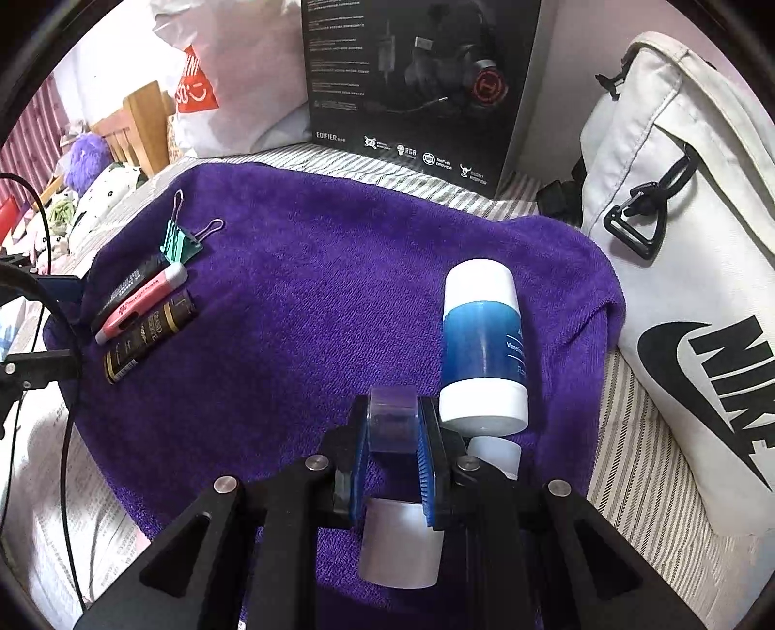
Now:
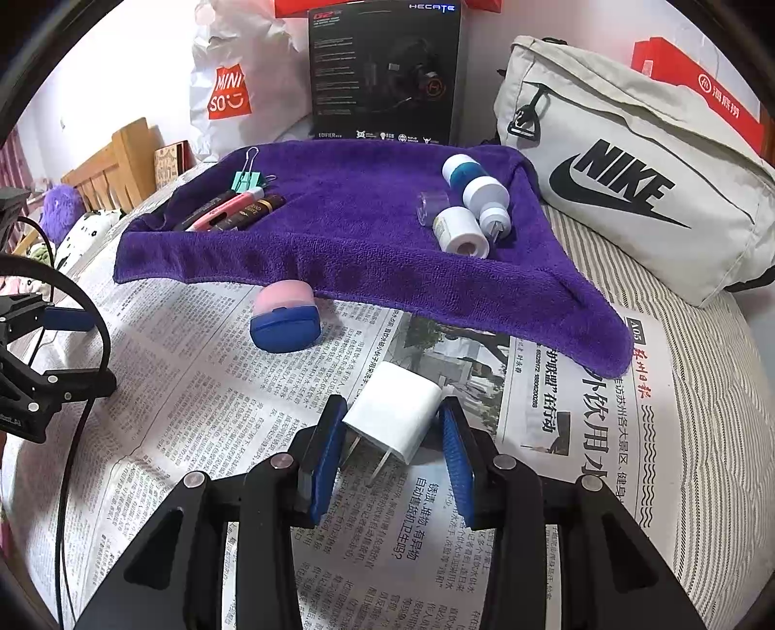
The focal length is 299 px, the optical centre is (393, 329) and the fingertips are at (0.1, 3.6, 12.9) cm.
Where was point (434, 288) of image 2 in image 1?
out of view
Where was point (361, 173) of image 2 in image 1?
[336, 238]
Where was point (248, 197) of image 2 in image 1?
[162, 288]
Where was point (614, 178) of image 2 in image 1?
[737, 391]
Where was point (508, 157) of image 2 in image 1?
[591, 277]
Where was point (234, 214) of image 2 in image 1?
[138, 325]
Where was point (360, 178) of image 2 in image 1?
[331, 248]
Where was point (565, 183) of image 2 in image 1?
[666, 361]
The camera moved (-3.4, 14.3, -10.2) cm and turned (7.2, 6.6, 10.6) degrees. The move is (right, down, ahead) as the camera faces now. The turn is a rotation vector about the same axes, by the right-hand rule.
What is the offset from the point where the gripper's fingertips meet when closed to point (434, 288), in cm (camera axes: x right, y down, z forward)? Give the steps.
Same point in image 1: out of view, so can't triangulate
Depth ~ 14.3 cm
Right of the camera = (x - centre x) * depth / focal length = (434 - 393) * 14.3 / 299 = 2.0 cm
Down from the camera = (y - centre y) * depth / focal length = (288 - 329) * 14.3 / 299 = -2.0 cm
From the fingertips = (right, down, depth) - fingertips = (2.0, -2.0, 14.3) - (0.1, 3.6, 12.9) = (1.9, -5.6, 1.4) cm
If I closed now, would that point be between the fingertips? no
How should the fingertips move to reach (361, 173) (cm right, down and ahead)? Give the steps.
Same point in image 1: (336, 238)
Lens distortion: too large to triangulate
Depth ~ 28.1 cm
Right of the camera ~ -3.4 cm
Down from the camera ~ -16.4 cm
From the fingertips = (right, down, depth) - fingertips = (-3.4, -16.4, 28.1) - (0.1, 3.6, 12.9) = (-3.5, -20.0, 15.2) cm
If I closed now, would that point be between the fingertips? no
